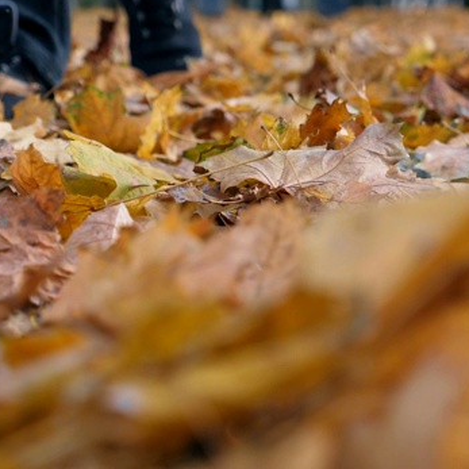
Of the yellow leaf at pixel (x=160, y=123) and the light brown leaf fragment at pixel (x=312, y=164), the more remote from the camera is the yellow leaf.
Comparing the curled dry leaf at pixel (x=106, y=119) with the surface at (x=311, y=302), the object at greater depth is the curled dry leaf at pixel (x=106, y=119).
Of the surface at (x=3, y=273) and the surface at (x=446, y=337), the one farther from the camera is the surface at (x=3, y=273).
